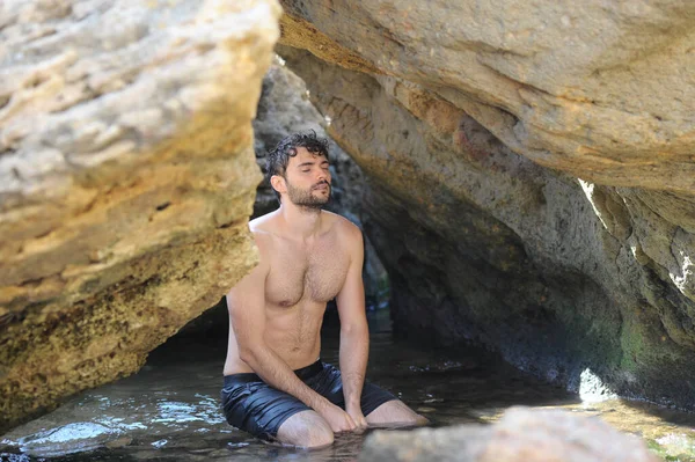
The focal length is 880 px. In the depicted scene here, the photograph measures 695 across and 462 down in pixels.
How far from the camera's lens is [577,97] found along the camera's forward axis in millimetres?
3252

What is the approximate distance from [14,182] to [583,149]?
2.09 metres

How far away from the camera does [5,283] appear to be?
281cm

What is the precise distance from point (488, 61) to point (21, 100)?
1702 mm

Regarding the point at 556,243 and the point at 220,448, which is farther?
the point at 556,243

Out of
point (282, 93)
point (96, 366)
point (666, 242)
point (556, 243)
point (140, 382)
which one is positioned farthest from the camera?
point (282, 93)

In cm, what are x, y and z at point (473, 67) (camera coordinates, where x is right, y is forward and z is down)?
(49, 341, -64)

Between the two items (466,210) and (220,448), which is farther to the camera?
(466,210)

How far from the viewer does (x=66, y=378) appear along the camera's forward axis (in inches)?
139

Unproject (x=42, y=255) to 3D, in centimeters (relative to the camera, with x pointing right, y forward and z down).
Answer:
(-95, 272, 8)

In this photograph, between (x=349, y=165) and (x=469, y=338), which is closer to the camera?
(x=469, y=338)

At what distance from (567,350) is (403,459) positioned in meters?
4.33

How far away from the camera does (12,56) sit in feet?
8.75

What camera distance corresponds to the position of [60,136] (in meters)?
2.45

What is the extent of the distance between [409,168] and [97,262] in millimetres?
3790

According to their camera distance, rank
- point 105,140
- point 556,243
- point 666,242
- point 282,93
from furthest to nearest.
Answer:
1. point 282,93
2. point 556,243
3. point 666,242
4. point 105,140

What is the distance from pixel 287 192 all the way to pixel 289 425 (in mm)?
1365

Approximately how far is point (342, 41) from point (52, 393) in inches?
76.2

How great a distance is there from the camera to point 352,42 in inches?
151

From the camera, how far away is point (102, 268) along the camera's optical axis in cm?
289

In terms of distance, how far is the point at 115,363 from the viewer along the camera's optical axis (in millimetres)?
3641

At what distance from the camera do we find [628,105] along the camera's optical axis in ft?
10.6

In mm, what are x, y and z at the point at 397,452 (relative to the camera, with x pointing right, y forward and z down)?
(114, 1986, 501)
